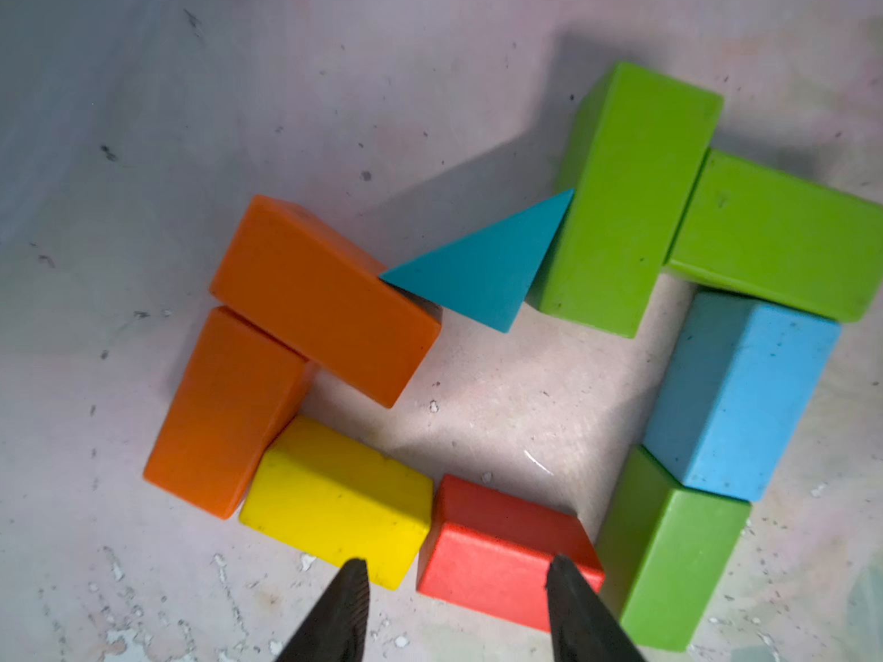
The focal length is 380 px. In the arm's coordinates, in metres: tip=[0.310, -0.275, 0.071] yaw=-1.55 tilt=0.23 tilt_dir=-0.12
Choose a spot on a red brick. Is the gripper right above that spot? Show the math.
Red brick: at (500, 547)
Where the gripper would land: (454, 442)
Gap right in the picture ≈ 0.016 m
Gap up in the picture ≈ -0.023 m
Picture right, in the arm's axes = (cos(yaw), sin(yaw)) = (cos(-1.55), sin(-1.55)) = (0.021, -1.000)
Picture up, in the arm's axes = (-sin(yaw), cos(yaw)) = (1.000, 0.021)
Move = gap right × picture right + gap up × picture up = 0.016 × (0.021, -1.000) + (-0.023) × (1.000, 0.021) = (-0.023, -0.016) m
Target = tip + move = (0.310, -0.275) + (-0.023, -0.016) = (0.287, -0.291) m
Length of the move = √((-0.023)² + (-0.016)²) = 0.028 m
Lined up (within 0.02 m)? 0.028 ≥ 0.02, so no
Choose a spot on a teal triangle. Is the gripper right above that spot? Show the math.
Teal triangle: at (483, 270)
Where the gripper would land: (454, 442)
Gap right in the picture ≈ 0.008 m
Gap up in the picture ≈ 0.064 m
Picture right, in the arm's axes = (cos(yaw), sin(yaw)) = (cos(-1.55), sin(-1.55)) = (0.021, -1.000)
Picture up, in the arm's axes = (-sin(yaw), cos(yaw)) = (1.000, 0.021)
Move = gap right × picture right + gap up × picture up = 0.008 × (0.021, -1.000) + 0.064 × (1.000, 0.021) = (0.064, -0.007) m
Target = tip + move = (0.310, -0.275) + (0.064, -0.007) = (0.374, -0.282) m
Length of the move = √(0.064² + (-0.007)²) = 0.064 m
Lined up (within 0.02 m)? 0.064 ≥ 0.02, so no
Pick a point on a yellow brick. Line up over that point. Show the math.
Yellow brick: at (336, 499)
Where the gripper would land: (454, 442)
Gap right in the picture ≈ -0.038 m
Gap up in the picture ≈ -0.004 m
Picture right, in the arm's axes = (cos(yaw), sin(yaw)) = (cos(-1.55), sin(-1.55)) = (0.021, -1.000)
Picture up, in the arm's axes = (-sin(yaw), cos(yaw)) = (1.000, 0.021)
Move = gap right × picture right + gap up × picture up = -0.038 × (0.021, -1.000) + (-0.004) × (1.000, 0.021) = (-0.005, 0.038) m
Target = tip + move = (0.310, -0.275) + (-0.005, 0.038) = (0.305, -0.237) m
Length of the move = √((-0.005)² + 0.038²) = 0.038 m
Lined up before moving (within 0.02 m)? 0.038 ≥ 0.02, so no
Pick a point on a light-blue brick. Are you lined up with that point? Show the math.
Light-blue brick: at (741, 394)
Where the gripper would land: (454, 442)
Gap right in the picture ≈ 0.087 m
Gap up in the picture ≈ 0.028 m
Picture right, in the arm's axes = (cos(yaw), sin(yaw)) = (cos(-1.55), sin(-1.55)) = (0.021, -1.000)
Picture up, in the arm's axes = (-sin(yaw), cos(yaw)) = (1.000, 0.021)
Move = gap right × picture right + gap up × picture up = 0.087 × (0.021, -1.000) + 0.028 × (1.000, 0.021) = (0.030, -0.086) m
Target = tip + move = (0.310, -0.275) + (0.030, -0.086) = (0.340, -0.361) m
Length of the move = √(0.030² + (-0.086)²) = 0.091 m
Lined up (within 0.02 m)? 0.091 ≥ 0.02, so no
